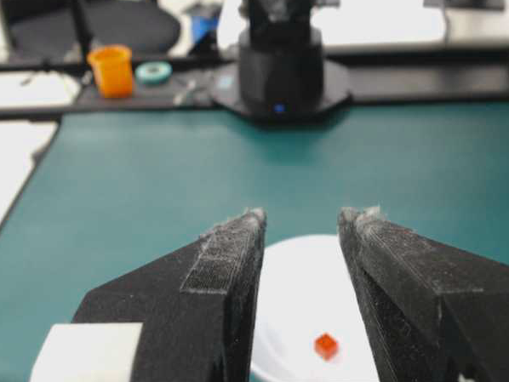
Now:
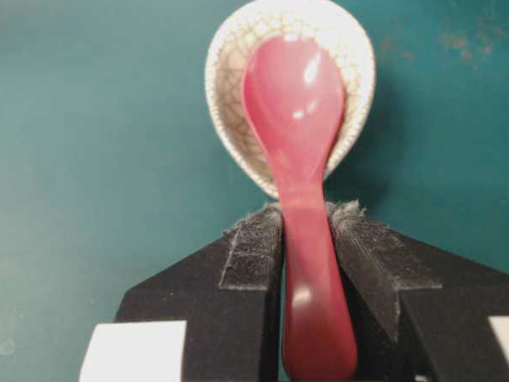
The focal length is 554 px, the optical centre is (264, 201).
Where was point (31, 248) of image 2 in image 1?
out of view
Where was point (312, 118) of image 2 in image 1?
out of view
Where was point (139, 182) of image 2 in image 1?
out of view
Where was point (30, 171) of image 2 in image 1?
out of view
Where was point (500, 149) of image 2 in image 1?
out of view
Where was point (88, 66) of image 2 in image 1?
out of view
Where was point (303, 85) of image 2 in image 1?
out of view
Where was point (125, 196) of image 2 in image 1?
out of view
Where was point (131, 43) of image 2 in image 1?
out of view
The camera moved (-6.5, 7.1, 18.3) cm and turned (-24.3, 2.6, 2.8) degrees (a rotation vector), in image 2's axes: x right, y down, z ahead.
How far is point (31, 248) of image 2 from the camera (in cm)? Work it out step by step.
Match in image 1: out of view, so can't triangulate
Depth ≈ 20.2 cm
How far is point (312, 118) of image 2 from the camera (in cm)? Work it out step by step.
Match in image 1: out of view, so can't triangulate
Depth ≈ 19.5 cm
